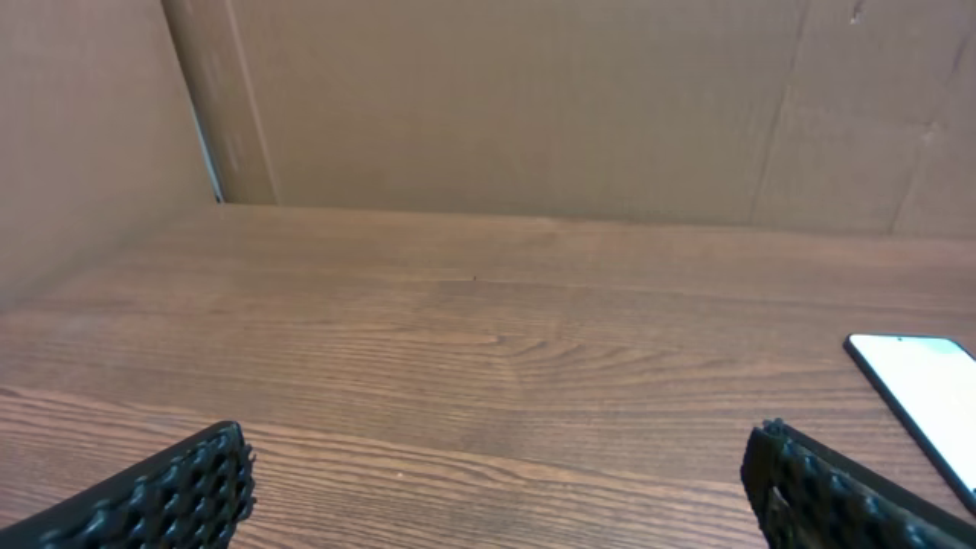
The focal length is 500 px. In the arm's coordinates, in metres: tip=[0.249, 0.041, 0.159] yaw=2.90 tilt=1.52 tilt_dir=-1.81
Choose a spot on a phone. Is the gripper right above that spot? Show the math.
Phone: at (917, 366)
Going straight down, the gripper lands: below the picture
Error right in the picture ≈ 0.295 m
Error up in the picture ≈ 0.200 m
Picture right, in the arm's axes = (cos(yaw), sin(yaw)) = (cos(2.90), sin(2.90)) = (-0.971, 0.239)
Picture up, in the arm's axes = (-sin(yaw), cos(yaw)) = (-0.239, -0.971)
Move = error right × picture right + error up × picture up = 0.295 × (-0.971, 0.239) + 0.200 × (-0.239, -0.971) = (-0.334, -0.124) m
Target = tip + move = (0.249, 0.041) + (-0.334, -0.124) = (-0.085, -0.083) m
Length of the move = √((-0.334)² + (-0.124)²) = 0.356 m
Lined up (within 0.02 m)? 0.356 ≥ 0.02, so no
